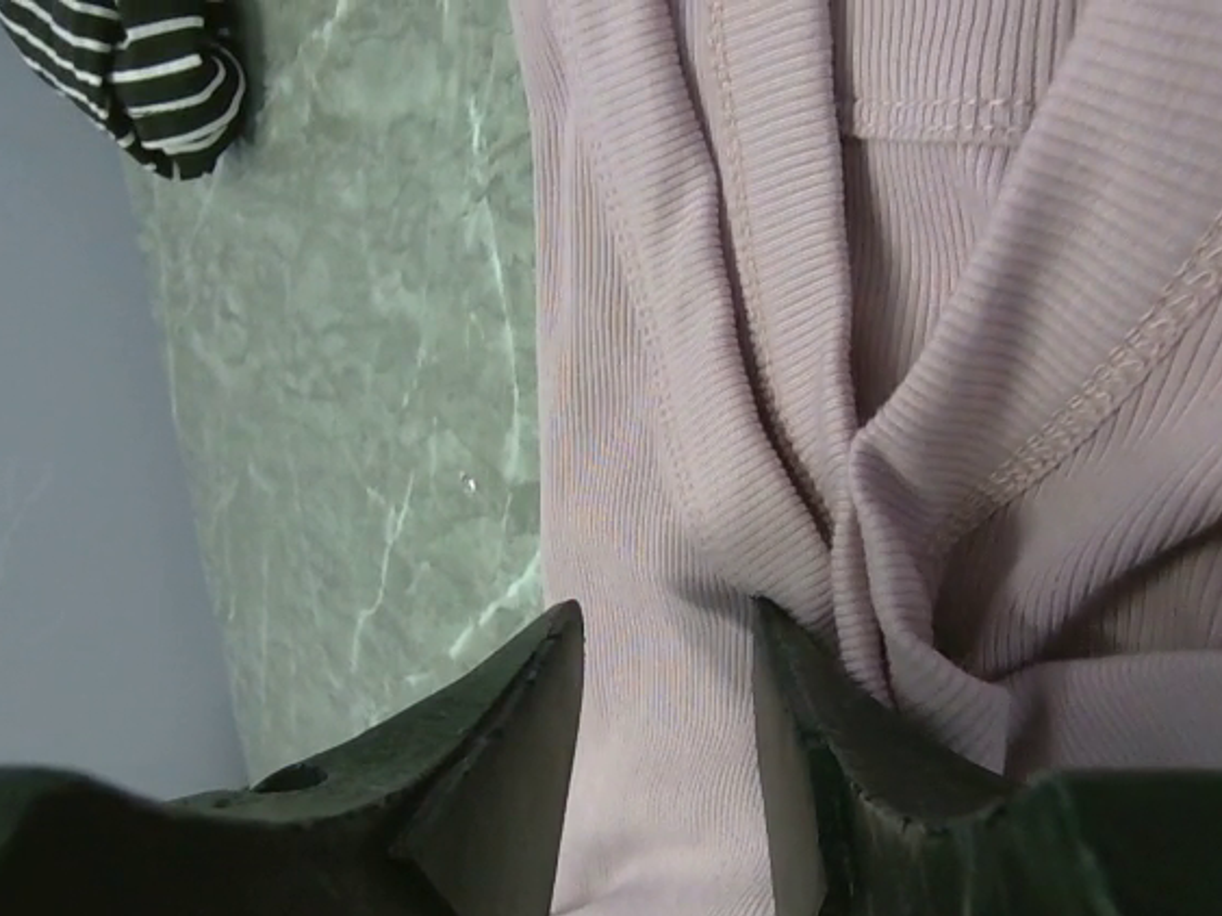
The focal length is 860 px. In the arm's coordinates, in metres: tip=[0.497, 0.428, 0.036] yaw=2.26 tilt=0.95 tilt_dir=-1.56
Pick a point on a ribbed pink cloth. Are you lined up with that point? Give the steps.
Ribbed pink cloth: at (956, 313)
Going straight down, the gripper lands at: (725, 598)
Offset right in the image ≈ 0.045 m
Offset up in the image ≈ 0.055 m
Image right, in the arm's axes = (cos(yaw), sin(yaw)) = (cos(2.26), sin(2.26)) = (-0.636, 0.772)
Image up, in the arm's axes = (-sin(yaw), cos(yaw)) = (-0.772, -0.636)
Move = offset right × image right + offset up × image up = 0.045 × (-0.636, 0.772) + 0.055 × (-0.772, -0.636) = (-0.071, 0.000) m
Target = tip + move = (0.497, 0.428) + (-0.071, 0.000) = (0.426, 0.428) m
Distance to move = √((-0.071)² + 0.000²) = 0.071 m
Lined up (within 0.02 m)? 0.071 ≥ 0.02, so no
